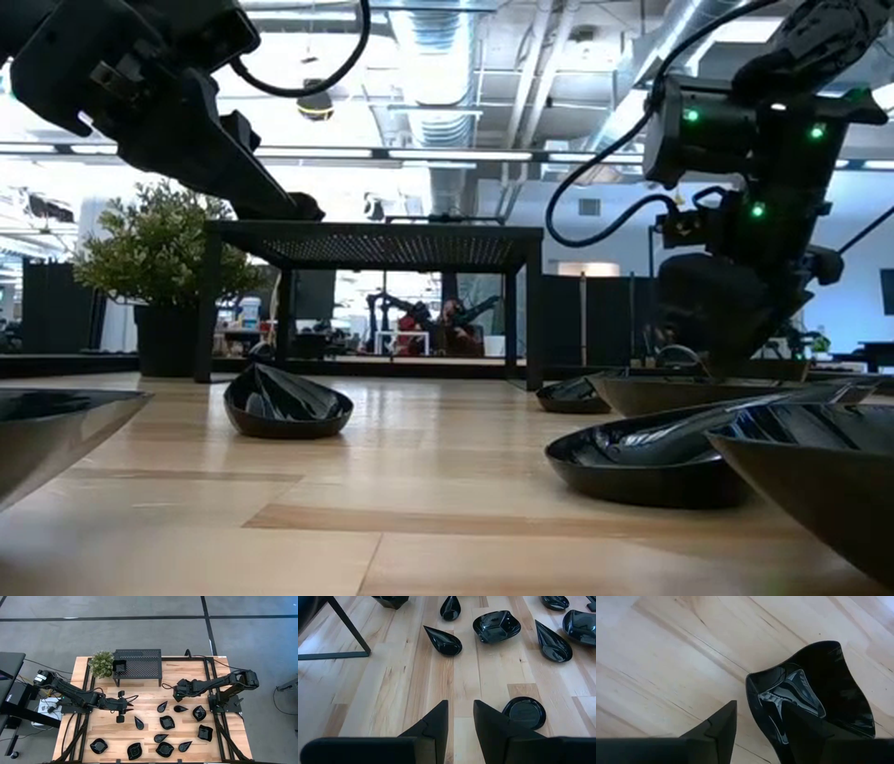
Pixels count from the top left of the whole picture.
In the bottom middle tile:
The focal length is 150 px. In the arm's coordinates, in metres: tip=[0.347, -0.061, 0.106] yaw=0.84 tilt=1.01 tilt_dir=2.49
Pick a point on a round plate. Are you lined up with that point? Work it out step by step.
Round plate: pixel (525, 712)
Going straight down, the gripper lands at: (467, 747)
Offset right in the image ≈ 0.084 m
Offset up in the image ≈ 0.041 m
Image right, in the arm's axes = (cos(yaw), sin(yaw)) = (cos(0.84), sin(0.84)) = (0.667, 0.745)
Image up, in the arm's axes = (-sin(yaw), cos(yaw)) = (-0.745, 0.667)
Move = offset right × image right + offset up × image up = 0.084 × (0.667, 0.745) + 0.041 × (-0.745, 0.667) = (0.025, 0.090) m
New position = tip + move = (0.347, -0.061) + (0.025, 0.090) = (0.372, 0.029) m
Distance to move = √(0.025² + 0.090²) = 0.093 m
Lined up (within 0.02 m)? 0.093 ≥ 0.02, so no
